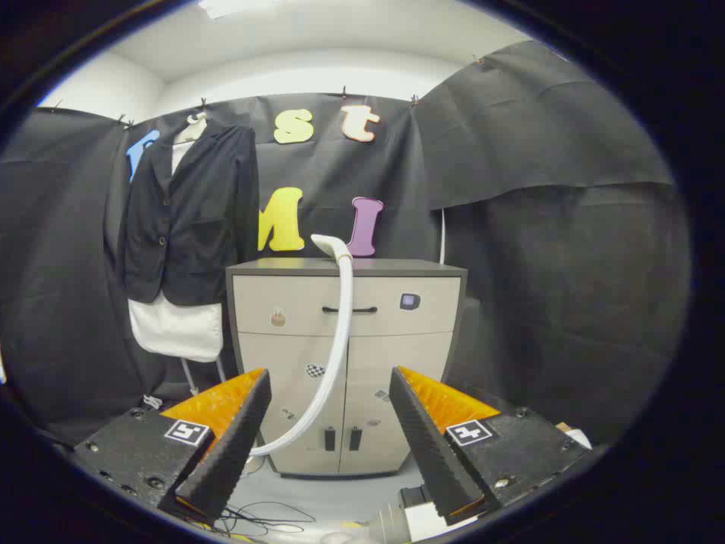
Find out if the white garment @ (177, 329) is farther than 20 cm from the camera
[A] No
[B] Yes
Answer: B
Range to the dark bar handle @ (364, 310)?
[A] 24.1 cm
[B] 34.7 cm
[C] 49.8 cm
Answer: C
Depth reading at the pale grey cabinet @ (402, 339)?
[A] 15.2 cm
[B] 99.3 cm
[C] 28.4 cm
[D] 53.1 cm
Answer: D
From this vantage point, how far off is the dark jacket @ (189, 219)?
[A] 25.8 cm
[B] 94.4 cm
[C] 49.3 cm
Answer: C
